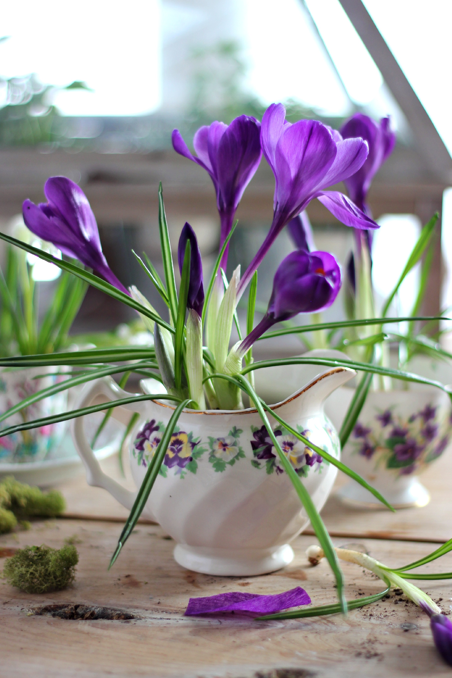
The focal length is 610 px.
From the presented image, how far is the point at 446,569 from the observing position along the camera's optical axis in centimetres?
38

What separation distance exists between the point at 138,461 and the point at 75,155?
0.80m

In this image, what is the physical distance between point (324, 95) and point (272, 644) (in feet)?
2.89

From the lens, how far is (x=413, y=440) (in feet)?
1.53

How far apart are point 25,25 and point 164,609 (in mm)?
1031

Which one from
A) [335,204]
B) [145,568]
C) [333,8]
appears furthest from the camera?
[333,8]

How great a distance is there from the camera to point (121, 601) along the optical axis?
341 millimetres

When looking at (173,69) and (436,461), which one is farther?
(173,69)

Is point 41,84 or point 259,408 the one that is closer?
point 259,408

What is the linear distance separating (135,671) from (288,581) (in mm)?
121

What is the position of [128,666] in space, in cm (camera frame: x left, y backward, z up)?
(4, -27, -15)

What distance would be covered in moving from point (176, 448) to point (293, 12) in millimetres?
832

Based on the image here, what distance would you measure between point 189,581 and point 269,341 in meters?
0.57

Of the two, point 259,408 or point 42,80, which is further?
point 42,80

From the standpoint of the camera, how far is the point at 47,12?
102cm

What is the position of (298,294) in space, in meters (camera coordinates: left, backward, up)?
(-0.04, -0.30, 0.02)

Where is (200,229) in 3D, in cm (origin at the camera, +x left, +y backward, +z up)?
(4, -102, 19)

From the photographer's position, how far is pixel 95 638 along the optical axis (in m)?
0.30

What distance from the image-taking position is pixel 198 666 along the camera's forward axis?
27 cm

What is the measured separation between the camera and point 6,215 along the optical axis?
102 cm

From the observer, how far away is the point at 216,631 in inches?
12.0

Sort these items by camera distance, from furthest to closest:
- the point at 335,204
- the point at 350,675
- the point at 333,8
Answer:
the point at 333,8
the point at 335,204
the point at 350,675

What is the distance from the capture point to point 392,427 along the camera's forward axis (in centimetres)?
47
